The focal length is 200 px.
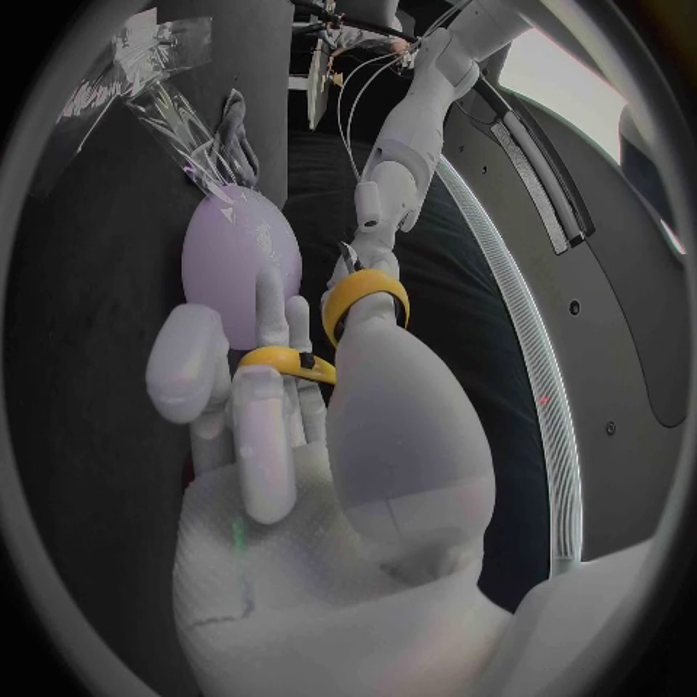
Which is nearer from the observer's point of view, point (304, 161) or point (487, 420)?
point (487, 420)

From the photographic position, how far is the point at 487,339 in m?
1.098

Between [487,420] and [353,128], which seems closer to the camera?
[487,420]

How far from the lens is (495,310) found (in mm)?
1235

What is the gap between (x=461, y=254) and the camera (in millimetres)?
1373

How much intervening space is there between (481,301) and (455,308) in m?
0.332

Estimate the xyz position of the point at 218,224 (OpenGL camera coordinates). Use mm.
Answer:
(-122, 98, -155)

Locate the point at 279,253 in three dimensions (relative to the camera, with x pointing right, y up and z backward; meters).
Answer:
(-0.070, 0.084, -0.200)

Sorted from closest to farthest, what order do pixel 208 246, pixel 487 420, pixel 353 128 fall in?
pixel 208 246, pixel 487 420, pixel 353 128

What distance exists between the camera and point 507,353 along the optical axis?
43.38 inches

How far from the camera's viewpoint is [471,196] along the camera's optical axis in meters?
1.536

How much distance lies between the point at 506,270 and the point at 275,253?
1.826 m

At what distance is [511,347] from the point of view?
44.61 inches

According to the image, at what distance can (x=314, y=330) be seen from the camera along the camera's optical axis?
799 millimetres

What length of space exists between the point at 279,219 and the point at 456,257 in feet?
5.142

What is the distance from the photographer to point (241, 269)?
0.173 meters

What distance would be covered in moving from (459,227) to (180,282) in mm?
2092

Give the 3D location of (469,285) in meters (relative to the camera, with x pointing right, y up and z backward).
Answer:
(0.945, 0.376, -1.252)

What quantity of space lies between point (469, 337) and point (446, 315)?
0.191 metres

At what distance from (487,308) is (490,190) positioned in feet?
3.282

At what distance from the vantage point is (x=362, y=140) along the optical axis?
6.595 feet

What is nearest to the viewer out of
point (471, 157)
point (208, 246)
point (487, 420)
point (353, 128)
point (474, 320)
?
point (208, 246)

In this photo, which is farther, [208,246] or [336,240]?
[336,240]
